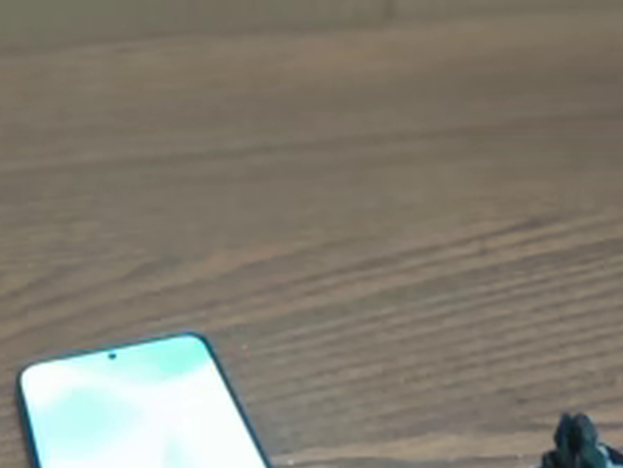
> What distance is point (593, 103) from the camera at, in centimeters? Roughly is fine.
about 58 centimeters
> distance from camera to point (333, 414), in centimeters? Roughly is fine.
about 35 centimeters
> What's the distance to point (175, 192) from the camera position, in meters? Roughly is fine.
about 0.46 meters
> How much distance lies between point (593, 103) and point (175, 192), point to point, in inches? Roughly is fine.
about 11 inches
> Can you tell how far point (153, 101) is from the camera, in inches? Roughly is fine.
about 21 inches
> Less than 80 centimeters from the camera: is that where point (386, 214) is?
yep
